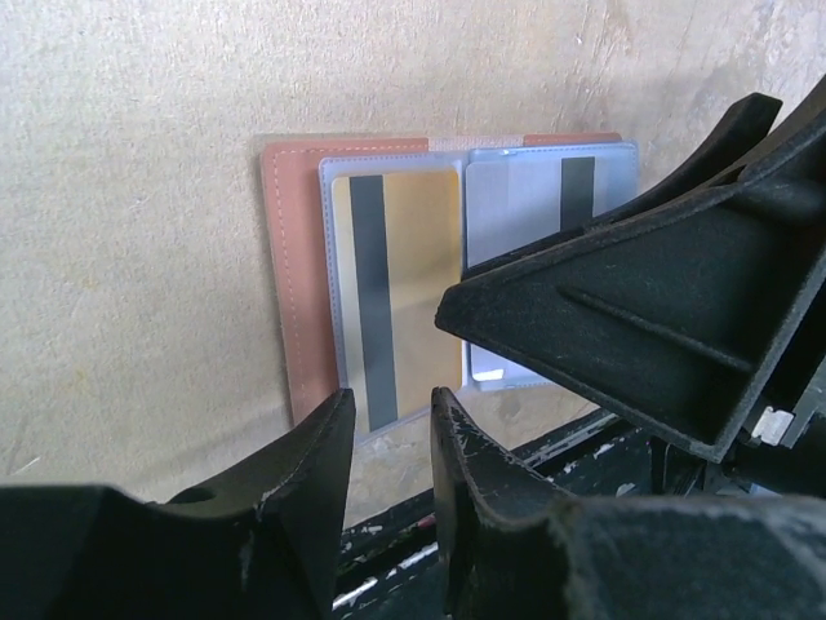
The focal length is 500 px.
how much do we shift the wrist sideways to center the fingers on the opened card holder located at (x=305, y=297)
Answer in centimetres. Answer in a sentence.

The sideways correction needed to align the end effector with the opened card holder located at (x=305, y=297) is 3 centimetres to the left.

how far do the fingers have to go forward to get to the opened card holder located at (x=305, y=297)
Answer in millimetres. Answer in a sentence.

Only counting the approach direction, the opened card holder located at (x=305, y=297) is forward of the fingertip plane by 31 millimetres.

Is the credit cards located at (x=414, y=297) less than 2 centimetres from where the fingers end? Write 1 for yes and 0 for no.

0

